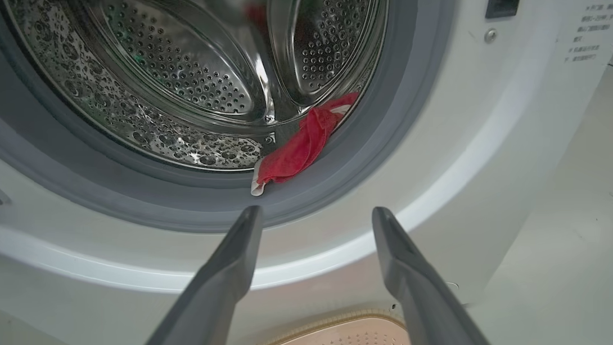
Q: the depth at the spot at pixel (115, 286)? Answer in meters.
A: 0.28
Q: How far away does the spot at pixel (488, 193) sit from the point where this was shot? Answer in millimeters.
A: 268
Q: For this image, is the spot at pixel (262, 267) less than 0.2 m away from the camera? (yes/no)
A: no
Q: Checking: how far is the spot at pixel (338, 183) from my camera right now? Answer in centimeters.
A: 26
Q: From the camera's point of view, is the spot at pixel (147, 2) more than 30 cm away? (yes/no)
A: yes
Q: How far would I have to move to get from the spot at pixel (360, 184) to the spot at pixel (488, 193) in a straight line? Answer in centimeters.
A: 13
